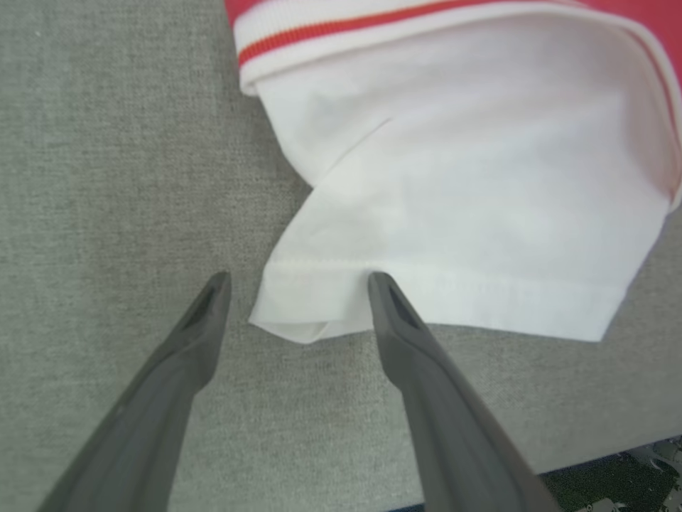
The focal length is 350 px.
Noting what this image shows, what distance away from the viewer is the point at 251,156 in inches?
3.83

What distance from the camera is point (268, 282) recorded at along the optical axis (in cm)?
9.9

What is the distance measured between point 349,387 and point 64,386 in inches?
3.25

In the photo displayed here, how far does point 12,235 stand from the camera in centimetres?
8.2

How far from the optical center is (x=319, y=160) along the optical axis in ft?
0.301

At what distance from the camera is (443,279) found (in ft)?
0.368

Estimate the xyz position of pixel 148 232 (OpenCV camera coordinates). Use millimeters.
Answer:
(-54, -6, 91)

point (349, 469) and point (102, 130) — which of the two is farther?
point (349, 469)

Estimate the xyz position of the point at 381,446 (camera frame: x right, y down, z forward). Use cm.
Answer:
(1.3, 6.1, 11.4)

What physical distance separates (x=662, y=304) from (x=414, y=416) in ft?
0.415

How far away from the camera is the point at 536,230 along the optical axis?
0.372ft

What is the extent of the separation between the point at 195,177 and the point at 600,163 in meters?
0.124

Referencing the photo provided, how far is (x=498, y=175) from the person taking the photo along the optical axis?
0.109 m

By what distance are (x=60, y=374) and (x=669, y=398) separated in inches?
8.50

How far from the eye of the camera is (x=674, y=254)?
0.142 meters

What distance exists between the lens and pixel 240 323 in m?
0.099

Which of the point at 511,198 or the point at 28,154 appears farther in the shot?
the point at 511,198

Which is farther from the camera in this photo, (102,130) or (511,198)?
(511,198)

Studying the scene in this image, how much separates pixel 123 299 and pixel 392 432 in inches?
3.62

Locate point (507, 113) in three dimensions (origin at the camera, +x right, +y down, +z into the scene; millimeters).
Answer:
(48, -41, 105)

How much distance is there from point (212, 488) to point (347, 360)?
2.23 inches
